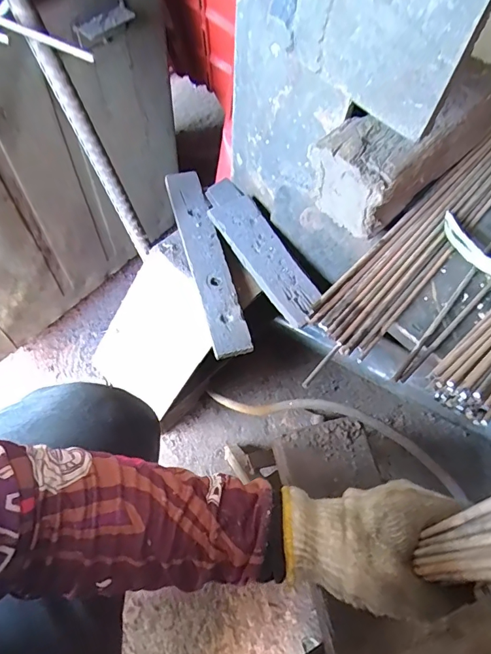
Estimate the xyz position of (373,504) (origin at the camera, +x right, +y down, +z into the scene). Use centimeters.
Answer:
(9.0, 12.5, 30.7)

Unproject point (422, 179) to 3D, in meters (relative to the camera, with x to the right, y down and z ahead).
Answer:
(0.185, -0.154, 0.474)

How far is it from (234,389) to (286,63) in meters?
0.52

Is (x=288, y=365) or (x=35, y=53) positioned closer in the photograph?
(x=35, y=53)

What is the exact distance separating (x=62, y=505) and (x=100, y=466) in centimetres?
3.5

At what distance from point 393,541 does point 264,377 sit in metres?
0.53

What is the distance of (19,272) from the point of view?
2.147ft

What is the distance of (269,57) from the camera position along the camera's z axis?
47.4cm

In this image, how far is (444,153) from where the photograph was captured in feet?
1.59

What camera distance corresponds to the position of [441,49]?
0.875 feet

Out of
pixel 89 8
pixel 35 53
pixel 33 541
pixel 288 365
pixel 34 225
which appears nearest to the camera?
pixel 33 541

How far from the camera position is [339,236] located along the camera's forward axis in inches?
21.38

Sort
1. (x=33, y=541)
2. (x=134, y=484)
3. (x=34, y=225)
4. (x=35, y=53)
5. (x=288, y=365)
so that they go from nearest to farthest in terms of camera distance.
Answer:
(x=33, y=541) → (x=134, y=484) → (x=35, y=53) → (x=34, y=225) → (x=288, y=365)

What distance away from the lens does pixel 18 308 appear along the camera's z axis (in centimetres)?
69.8

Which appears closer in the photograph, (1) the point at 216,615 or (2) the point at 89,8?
(2) the point at 89,8

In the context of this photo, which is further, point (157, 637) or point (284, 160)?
point (157, 637)

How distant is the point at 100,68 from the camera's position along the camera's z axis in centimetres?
58.6

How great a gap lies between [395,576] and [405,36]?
337 mm

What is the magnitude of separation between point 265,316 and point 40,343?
0.42 meters

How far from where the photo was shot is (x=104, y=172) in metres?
0.54

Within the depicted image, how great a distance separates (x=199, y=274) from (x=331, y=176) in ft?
0.74

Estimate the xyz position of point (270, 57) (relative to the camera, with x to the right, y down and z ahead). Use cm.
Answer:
(2.6, -27.7, 47.2)

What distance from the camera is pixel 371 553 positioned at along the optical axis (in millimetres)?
289
